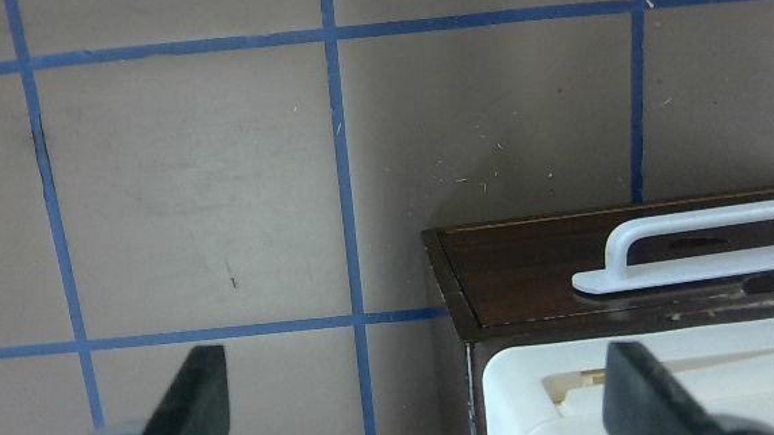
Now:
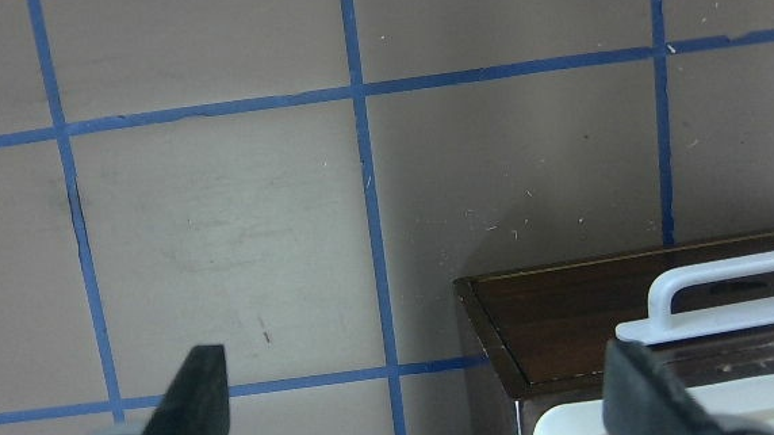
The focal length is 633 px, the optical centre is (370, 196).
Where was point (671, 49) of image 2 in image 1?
[650, 3]
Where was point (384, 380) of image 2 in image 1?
[350, 328]
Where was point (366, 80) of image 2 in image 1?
[338, 23]
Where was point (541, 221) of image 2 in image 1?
[511, 174]
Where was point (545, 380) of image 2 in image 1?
[498, 324]
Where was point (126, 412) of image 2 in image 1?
[92, 353]
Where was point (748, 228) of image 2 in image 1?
[716, 188]
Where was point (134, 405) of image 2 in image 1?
[100, 347]
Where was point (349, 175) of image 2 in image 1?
[319, 121]
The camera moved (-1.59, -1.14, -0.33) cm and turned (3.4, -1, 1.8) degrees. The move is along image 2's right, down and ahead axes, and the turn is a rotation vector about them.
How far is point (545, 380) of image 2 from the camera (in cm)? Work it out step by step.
Same point in image 1: (498, 324)
Lens distortion: small
With the camera's turn undone = (498, 324) rotated by (-3.4, 1, -1.8) degrees = (516, 360)
Disparity in x = 516 - 545 = -29 px
Pixels from centre = 516 - 370 = 146 px
Depth = (focal length · move right - pixels from centre · move ahead) / disparity = (633 · (-1.59) - 146 · (-0.33)) / (-29) = (-1006.47 - (-48.18)) / (-29) = -958.29 / (-29) = 33.0 cm
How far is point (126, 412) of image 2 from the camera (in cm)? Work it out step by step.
Same point in image 1: (92, 353)
Lens distortion: small
With the camera's turn undone = (92, 353) rotated by (-3.4, 1, -1.8) degrees = (106, 401)
Disparity in x = 106 - 126 = -20 px
Pixels from centre = 106 - 370 = -264 px
Depth = (focal length · move right - pixels from centre · move ahead) / disparity = (633 · (-1.59) - (-264) · (-0.33)) / (-20) = (-1006.47 - 87.12) / (-20) = -1093.59 / (-20) = 54.7 cm
